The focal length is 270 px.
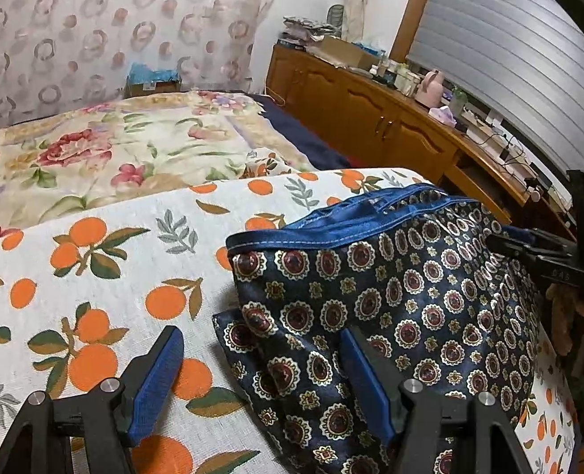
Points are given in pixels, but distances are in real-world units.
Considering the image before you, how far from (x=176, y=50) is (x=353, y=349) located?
6.115 feet

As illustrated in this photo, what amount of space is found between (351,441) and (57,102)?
6.302ft

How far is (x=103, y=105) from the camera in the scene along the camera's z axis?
0.800 m

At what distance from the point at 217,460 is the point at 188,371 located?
4.2cm

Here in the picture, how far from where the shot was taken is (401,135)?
46.31 inches

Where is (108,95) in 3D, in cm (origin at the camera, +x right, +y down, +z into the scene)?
(-108.1, -91.7, 124.2)

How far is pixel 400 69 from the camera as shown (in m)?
1.332

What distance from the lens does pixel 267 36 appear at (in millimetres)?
1574

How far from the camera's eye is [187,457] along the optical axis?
0.077 metres

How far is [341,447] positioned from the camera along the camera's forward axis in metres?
0.081

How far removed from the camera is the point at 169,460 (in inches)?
2.90

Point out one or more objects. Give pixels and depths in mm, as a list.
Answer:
- blue waistband (334, 239): 119 mm
- orange-print sheet (81, 276): 115 mm

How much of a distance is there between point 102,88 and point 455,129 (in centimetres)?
197.9

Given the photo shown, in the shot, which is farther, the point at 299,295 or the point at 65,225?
the point at 65,225

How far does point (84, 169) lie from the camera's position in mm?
499

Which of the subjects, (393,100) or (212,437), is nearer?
(212,437)

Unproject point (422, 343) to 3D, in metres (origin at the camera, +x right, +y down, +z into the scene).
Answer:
(0.073, 0.055, 0.129)

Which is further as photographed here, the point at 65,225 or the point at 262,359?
the point at 65,225
